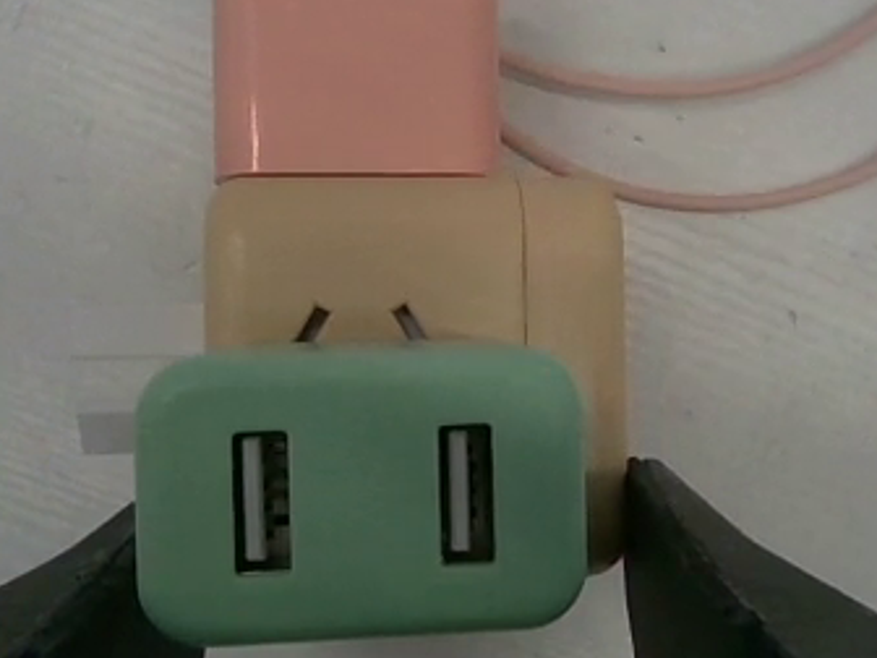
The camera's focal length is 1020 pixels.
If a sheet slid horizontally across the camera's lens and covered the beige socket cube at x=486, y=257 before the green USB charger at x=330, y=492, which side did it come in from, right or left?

right

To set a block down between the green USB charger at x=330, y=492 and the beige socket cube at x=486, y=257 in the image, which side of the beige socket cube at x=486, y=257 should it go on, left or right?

left

